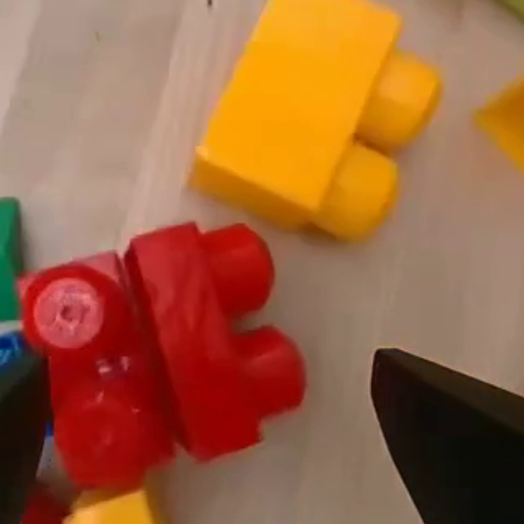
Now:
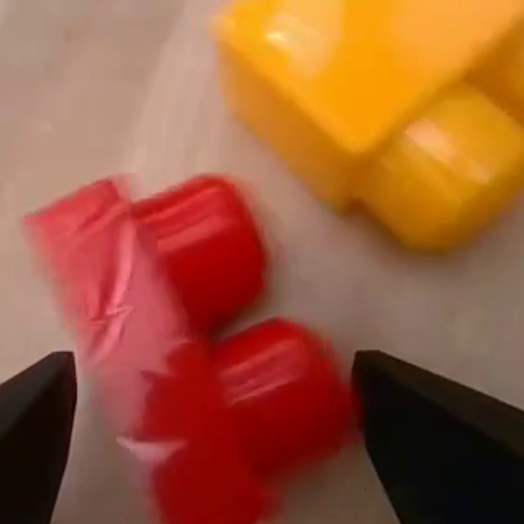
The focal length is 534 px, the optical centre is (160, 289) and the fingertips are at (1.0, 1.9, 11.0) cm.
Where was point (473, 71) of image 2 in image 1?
[356, 133]
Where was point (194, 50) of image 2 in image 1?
[193, 60]
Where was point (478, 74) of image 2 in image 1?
[358, 134]
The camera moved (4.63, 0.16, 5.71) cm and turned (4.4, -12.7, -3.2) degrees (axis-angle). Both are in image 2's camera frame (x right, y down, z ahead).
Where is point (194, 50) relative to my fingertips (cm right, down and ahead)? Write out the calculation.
Same point in image 1: (193, 60)
Lens distortion: small
With the camera's turn undone = (193, 60) rotated by (-4.4, 12.7, 3.2) degrees = (325, 104)
Shift in x = 325 − 194 = 131 px
Pixels from centre = 325 − 160 = 165 px
Depth = (focal length × move right − pixels from centre × move ahead) ÷ shift = (534 × 4.63 − 165 × 5.71) ÷ 131 = (2472.42 − 942.15) ÷ 131 = 1530.27 ÷ 131 = 11.7 cm
Right of the camera = (x − centre x) × depth ÷ focal length = (194 − 160) × 11.7 ÷ 534 = 0.7 cm
Down from the camera = (y − centre y) × depth ÷ focal length = (50 − 289) × 11.7 ÷ 534 = -5.2 cm
From the fingertips = (right, down, depth) − fingertips = (0.7, -5.2, 11.7) − (1.0, 1.9, 11.0) = (-0.3, -7.1, 0.7) cm
Between the fingers? no
